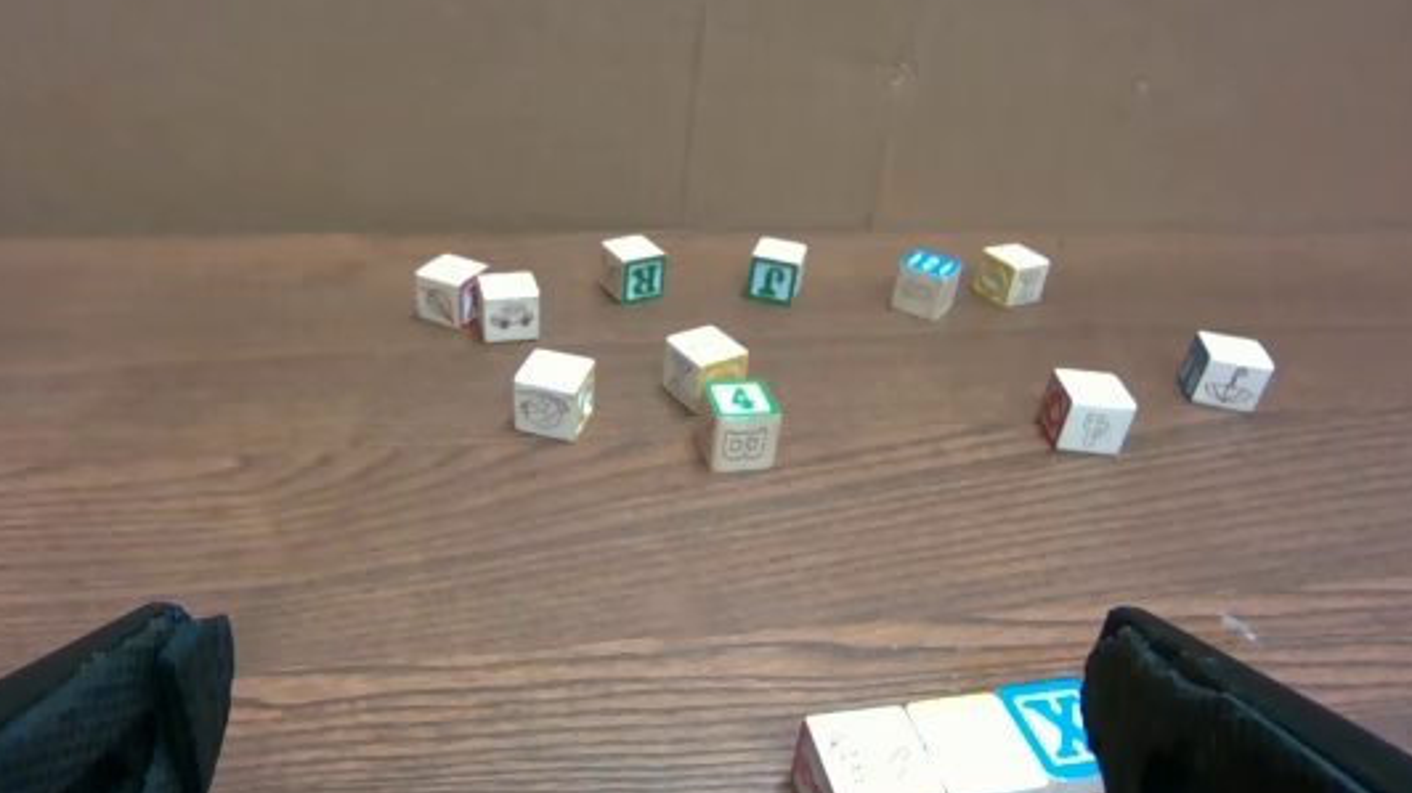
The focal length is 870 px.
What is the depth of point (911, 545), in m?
0.36
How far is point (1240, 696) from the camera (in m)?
0.07
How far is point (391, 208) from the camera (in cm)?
61.3
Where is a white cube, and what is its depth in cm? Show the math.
Location: (558, 375)
Edge pixels: (545, 436), (562, 353)
Size in the image = √((562 − 545)² + (436 − 353)²) = 85 px
Physical size ≈ 4.0 cm
Distance = focal length × physical size ÷ size in the image = 870 × 4.0 ÷ 85 = 40.9 cm
